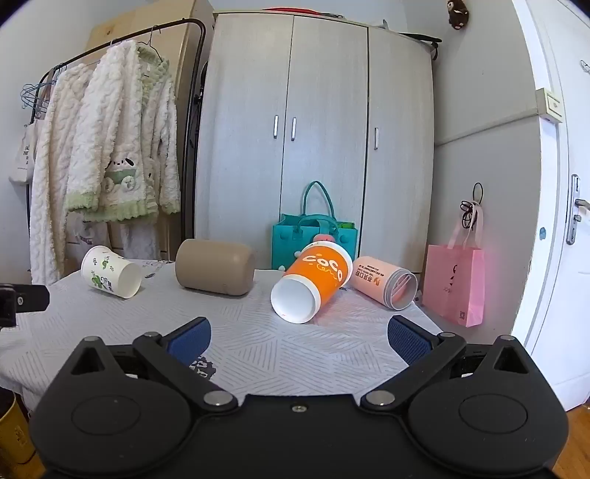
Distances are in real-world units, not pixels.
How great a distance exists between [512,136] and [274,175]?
89.5 centimetres

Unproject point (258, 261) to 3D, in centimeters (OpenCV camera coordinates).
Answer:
(-15.7, 2.6, 111.3)

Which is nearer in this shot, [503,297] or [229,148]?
[503,297]

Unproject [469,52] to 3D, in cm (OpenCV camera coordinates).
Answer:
(72.1, -84.9, 73.1)

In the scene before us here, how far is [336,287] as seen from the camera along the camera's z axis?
368 millimetres

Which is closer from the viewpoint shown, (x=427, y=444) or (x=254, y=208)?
(x=427, y=444)

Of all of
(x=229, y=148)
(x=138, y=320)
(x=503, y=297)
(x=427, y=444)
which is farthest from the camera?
(x=229, y=148)

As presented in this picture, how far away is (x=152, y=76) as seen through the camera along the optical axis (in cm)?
72.3

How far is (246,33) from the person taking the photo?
87.2 centimetres

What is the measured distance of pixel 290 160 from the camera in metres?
1.043

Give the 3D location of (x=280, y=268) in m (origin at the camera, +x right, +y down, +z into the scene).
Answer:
(-0.058, 0.047, 0.953)

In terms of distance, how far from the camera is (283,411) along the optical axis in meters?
0.053

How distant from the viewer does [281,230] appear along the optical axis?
0.913 metres

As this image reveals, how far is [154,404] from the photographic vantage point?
0.049 metres

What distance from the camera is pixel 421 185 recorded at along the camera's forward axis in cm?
113.9

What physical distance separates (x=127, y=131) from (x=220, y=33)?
0.637m

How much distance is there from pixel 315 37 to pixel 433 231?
41.00 inches

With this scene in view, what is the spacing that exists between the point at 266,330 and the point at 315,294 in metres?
0.069

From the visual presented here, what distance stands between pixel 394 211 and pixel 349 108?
1.604 feet

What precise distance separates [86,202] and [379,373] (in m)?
0.761

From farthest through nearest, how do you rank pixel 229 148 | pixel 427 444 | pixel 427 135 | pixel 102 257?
pixel 427 135, pixel 229 148, pixel 102 257, pixel 427 444

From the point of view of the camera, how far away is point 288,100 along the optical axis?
3.222 ft
